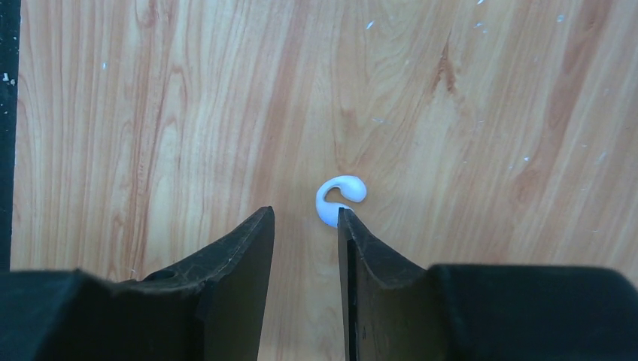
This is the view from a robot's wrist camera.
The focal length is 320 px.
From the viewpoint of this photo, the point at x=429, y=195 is 17.1 centimeters away.
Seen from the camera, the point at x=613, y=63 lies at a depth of 16.0 centimeters.
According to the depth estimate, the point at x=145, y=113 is 15.9 centimeters from the camera.
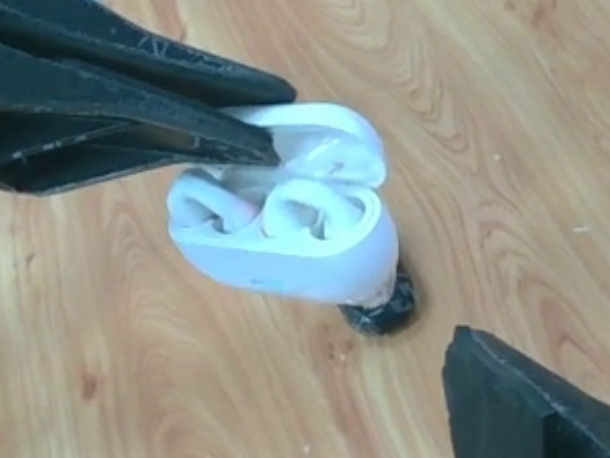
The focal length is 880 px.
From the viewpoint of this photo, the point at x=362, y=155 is 21.3 centimeters away.
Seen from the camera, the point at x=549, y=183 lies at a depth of 46.2 centimeters.
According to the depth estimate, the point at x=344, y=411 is 45.5 centimeters from the camera.
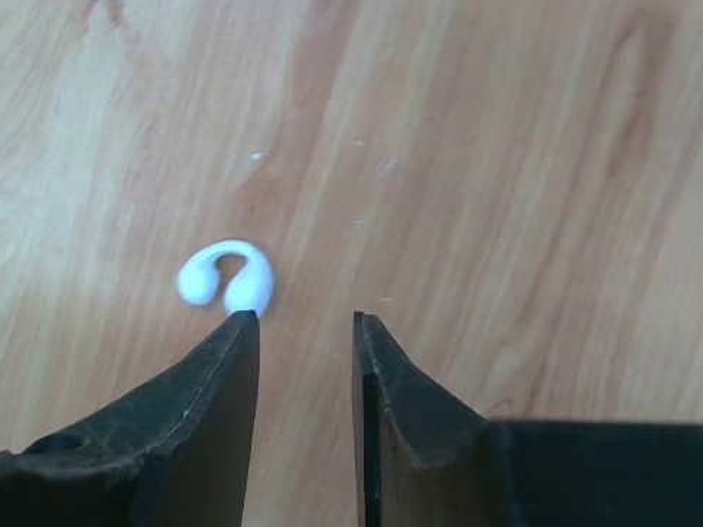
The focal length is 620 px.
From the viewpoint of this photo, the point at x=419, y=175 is 19.1 centimeters away.
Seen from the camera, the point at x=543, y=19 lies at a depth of 18.7 centimeters.
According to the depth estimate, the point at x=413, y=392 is 9.5 centimeters from the camera.
